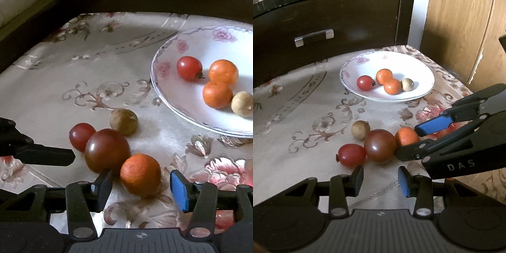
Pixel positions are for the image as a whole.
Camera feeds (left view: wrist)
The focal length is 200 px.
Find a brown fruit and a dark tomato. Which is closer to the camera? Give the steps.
Brown fruit: at (124, 122), depth ≈ 20.0 cm
Dark tomato: at (107, 150), depth ≈ 16.3 cm
Comparison: 16.3 < 20.0
Closer to the camera: dark tomato
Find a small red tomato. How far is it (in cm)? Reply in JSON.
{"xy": [81, 136], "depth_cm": 19.0}
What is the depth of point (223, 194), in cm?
9.1
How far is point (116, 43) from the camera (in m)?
0.32
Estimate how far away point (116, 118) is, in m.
0.20
